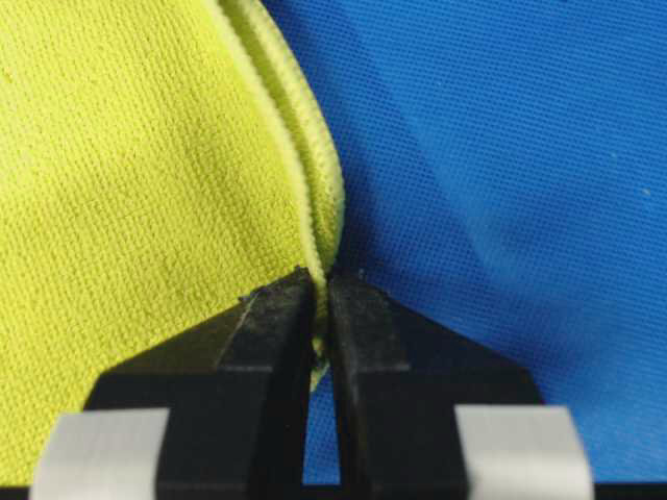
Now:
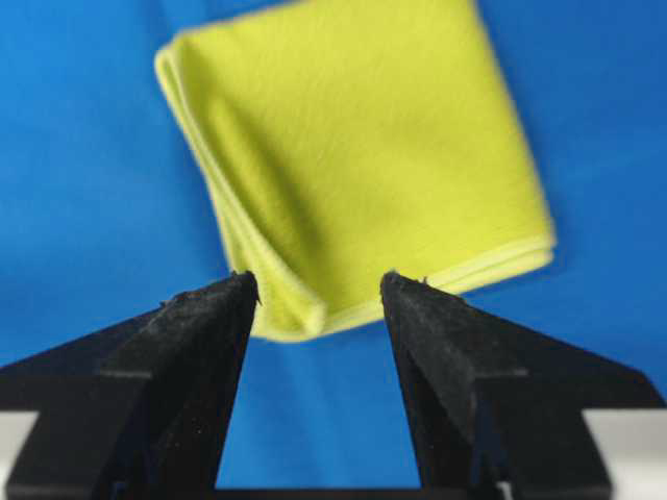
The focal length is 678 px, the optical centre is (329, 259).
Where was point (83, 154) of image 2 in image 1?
out of view
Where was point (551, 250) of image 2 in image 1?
out of view
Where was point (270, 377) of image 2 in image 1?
out of view
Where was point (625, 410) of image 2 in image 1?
on the gripper
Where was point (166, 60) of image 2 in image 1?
out of view
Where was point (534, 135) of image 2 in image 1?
out of view
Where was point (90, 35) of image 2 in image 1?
out of view
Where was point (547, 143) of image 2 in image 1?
out of view
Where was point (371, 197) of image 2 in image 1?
out of view
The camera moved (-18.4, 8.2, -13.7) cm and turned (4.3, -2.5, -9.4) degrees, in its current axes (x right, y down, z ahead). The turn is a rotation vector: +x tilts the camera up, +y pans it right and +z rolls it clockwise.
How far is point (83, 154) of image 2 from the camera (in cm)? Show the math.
Same point in image 1: out of view, so can't triangulate
Estimated depth ≈ 33.0 cm
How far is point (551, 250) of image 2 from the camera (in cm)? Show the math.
Same point in image 1: out of view, so can't triangulate
Estimated depth ≈ 30.4 cm
